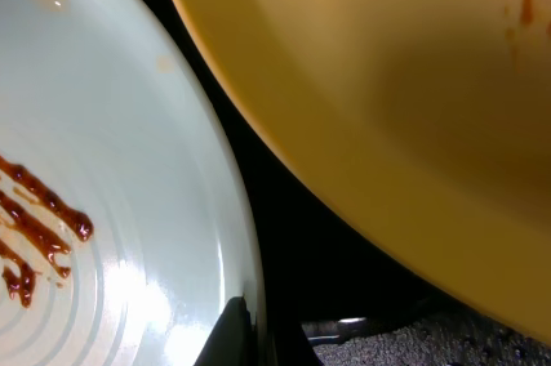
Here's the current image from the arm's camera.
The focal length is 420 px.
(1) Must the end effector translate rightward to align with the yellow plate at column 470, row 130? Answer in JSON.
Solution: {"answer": true}
